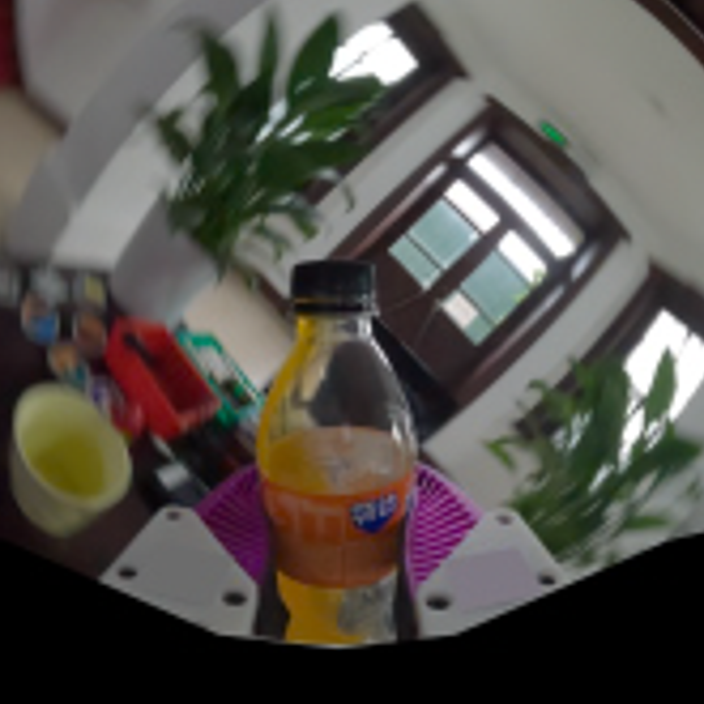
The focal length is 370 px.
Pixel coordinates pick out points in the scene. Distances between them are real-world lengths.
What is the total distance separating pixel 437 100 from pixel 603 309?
3.08m

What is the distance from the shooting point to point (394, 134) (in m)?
3.68

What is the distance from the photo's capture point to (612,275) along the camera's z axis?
134.50 inches

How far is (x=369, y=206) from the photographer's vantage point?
3.90m

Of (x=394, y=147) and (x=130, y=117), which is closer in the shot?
(x=130, y=117)

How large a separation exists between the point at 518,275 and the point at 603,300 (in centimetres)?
109.9

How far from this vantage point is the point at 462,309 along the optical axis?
4202 mm

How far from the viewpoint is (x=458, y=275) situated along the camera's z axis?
13.626 feet

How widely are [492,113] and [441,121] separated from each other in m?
0.65

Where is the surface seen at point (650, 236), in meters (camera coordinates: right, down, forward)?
(3.607, -1.228, 3.187)

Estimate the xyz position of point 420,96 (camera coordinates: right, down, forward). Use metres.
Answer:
(0.822, -2.906, 3.501)

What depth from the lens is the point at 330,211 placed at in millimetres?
3960

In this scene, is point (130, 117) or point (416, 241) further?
point (416, 241)

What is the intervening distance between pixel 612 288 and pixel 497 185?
1842 millimetres

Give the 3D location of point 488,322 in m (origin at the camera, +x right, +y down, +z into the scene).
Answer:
(1.597, -0.321, 4.156)

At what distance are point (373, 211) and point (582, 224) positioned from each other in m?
2.61

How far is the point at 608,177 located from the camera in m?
3.22

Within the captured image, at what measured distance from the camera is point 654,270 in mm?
3206

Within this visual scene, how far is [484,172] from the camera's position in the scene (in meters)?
3.90

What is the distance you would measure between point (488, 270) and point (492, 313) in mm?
499
